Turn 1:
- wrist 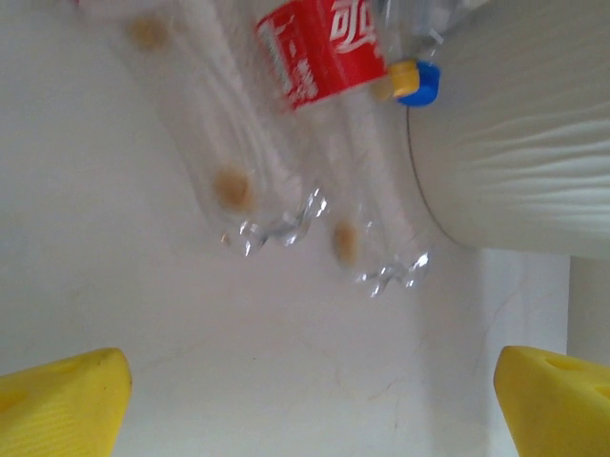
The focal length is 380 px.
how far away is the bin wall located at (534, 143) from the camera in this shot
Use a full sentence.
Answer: Seen from the camera, the bin wall located at (534, 143) lies at a depth of 23.2 centimetres.
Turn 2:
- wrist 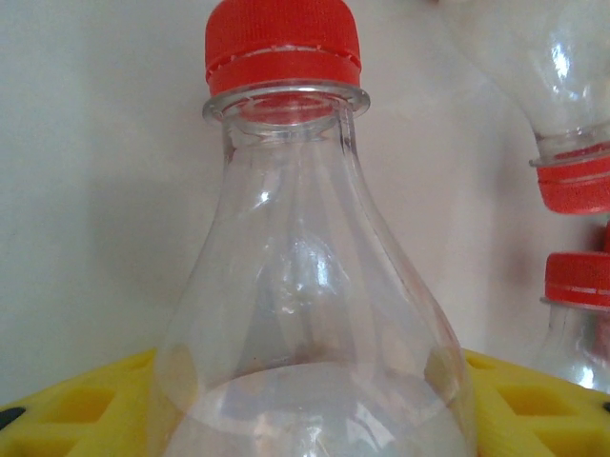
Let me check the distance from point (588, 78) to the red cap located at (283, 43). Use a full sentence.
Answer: The distance from point (588, 78) to the red cap located at (283, 43) is 9.6 centimetres.
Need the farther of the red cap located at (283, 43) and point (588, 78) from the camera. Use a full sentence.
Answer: Measured from the camera, the farther of the red cap located at (283, 43) and point (588, 78) is point (588, 78).
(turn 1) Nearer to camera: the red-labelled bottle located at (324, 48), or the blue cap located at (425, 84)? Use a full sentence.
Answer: Of the red-labelled bottle located at (324, 48) and the blue cap located at (425, 84), nearest the camera position is the red-labelled bottle.
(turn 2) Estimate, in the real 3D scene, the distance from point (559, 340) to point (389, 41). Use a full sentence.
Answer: The direct distance between point (559, 340) and point (389, 41) works out to 12.3 centimetres.
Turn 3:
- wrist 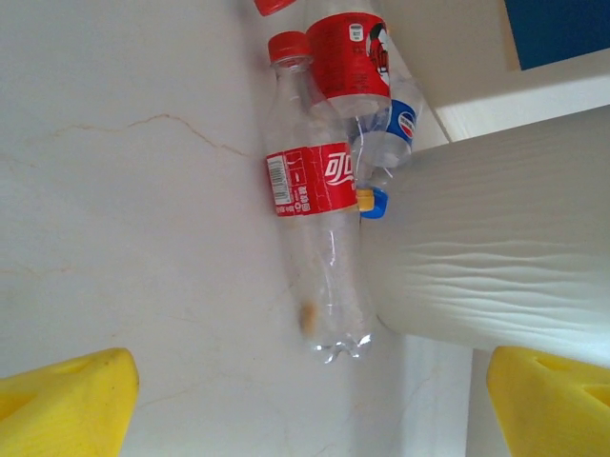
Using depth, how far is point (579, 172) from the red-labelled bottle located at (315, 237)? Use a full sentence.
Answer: distance from point (579, 172) to the red-labelled bottle located at (315, 237) is roughly 20.2 centimetres
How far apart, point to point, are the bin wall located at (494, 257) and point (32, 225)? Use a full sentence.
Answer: A string stretched from the bin wall located at (494, 257) to point (32, 225) would measure 30.8 centimetres.
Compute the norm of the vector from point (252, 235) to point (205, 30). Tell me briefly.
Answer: As the crow flies, point (252, 235) to point (205, 30) is 14.3 centimetres.
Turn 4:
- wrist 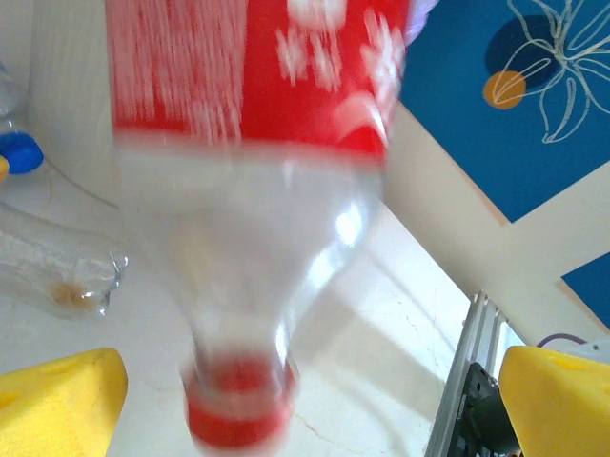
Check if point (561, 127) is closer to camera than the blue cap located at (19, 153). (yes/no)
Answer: no
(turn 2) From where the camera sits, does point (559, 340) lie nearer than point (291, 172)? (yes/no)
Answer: no
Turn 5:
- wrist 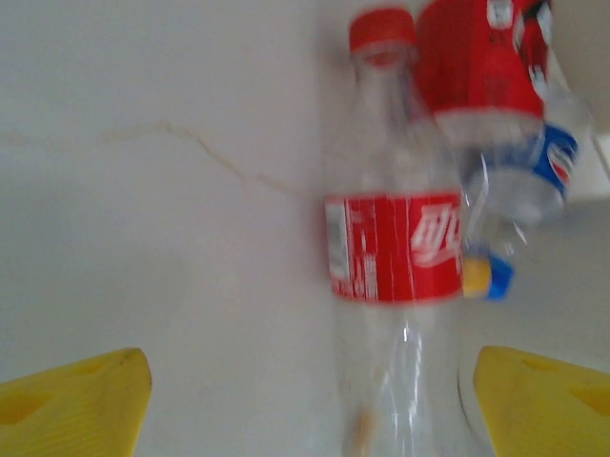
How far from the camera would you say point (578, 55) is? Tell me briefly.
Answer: The camera is separated from point (578, 55) by 36.2 centimetres.
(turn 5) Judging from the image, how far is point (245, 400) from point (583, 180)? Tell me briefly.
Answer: The distance from point (245, 400) to point (583, 180) is 44.3 centimetres.
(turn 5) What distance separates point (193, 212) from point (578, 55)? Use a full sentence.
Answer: Taking depth into account, point (193, 212) and point (578, 55) are 41.0 centimetres apart.
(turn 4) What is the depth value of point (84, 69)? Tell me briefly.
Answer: The camera depth at point (84, 69) is 26.2 centimetres.
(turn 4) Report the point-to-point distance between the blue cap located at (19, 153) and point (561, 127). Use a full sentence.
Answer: From the blue cap located at (19, 153) to point (561, 127) it is 69.5 centimetres.
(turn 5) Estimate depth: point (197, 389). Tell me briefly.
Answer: From the lens, point (197, 389) is about 15.5 centimetres away.
